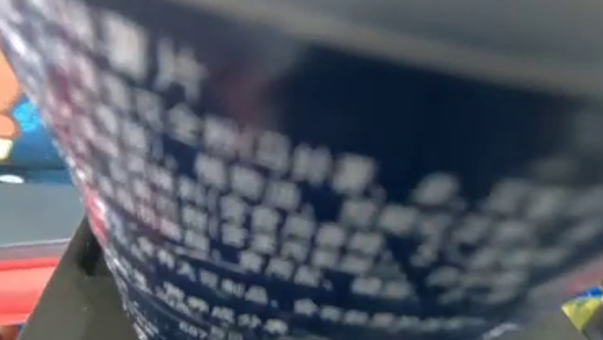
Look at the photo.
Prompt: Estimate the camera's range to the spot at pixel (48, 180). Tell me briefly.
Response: The depth of the spot at pixel (48, 180) is 13.0 in.

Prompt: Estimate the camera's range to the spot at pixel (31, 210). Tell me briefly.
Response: The depth of the spot at pixel (31, 210) is 12.4 in.

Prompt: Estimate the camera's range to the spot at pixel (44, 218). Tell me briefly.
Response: The depth of the spot at pixel (44, 218) is 12.3 in.

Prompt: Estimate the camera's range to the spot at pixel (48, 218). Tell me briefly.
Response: The depth of the spot at pixel (48, 218) is 12.3 in.

